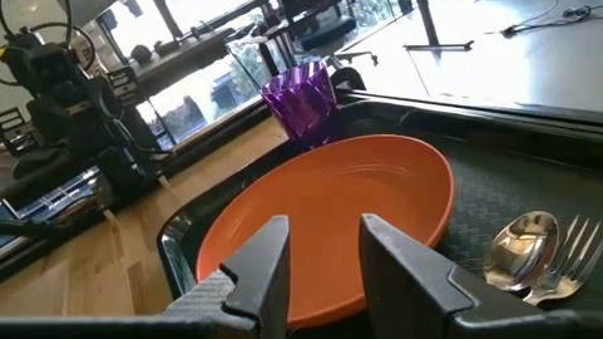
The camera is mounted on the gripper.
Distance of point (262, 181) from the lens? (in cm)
48.3 centimeters.
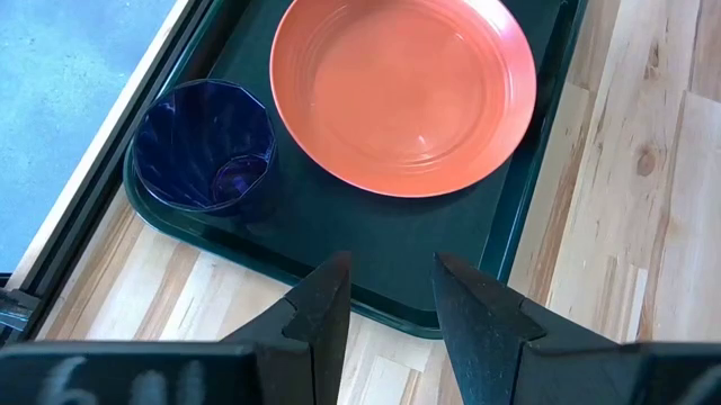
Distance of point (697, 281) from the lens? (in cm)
34.9 centimeters.
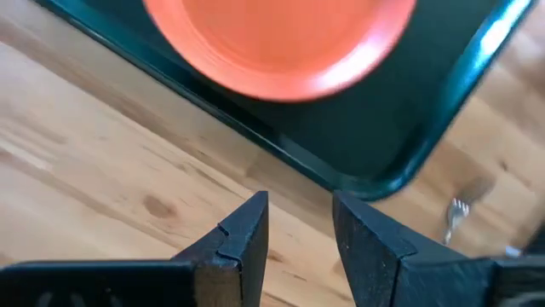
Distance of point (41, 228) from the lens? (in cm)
27.5 centimeters.
